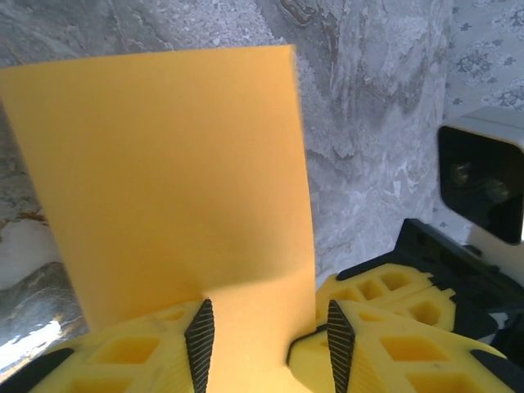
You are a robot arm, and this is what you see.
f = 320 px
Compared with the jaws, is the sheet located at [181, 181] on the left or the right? left
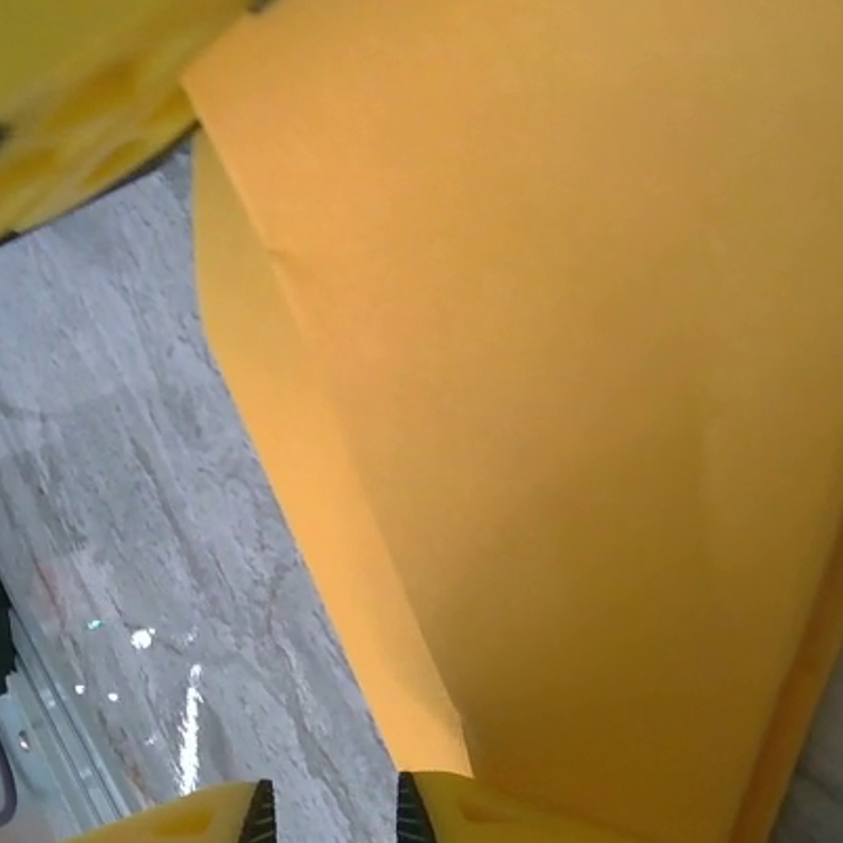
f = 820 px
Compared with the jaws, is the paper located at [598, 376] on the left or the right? right
